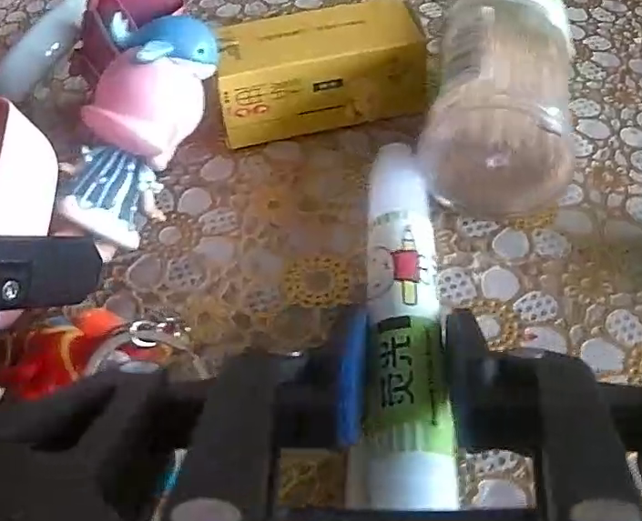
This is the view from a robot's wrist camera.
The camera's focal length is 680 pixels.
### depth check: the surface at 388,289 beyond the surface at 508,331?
No.

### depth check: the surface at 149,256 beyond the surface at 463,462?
Yes.

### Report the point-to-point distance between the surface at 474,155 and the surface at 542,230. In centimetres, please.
Roughly 3.5 cm in a straight line.

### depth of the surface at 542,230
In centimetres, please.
Looks like 19.7 cm.

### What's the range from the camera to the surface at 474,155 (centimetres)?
The camera is 18.2 cm from the surface at 474,155.

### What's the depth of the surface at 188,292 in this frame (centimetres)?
Maybe 19.4 cm.

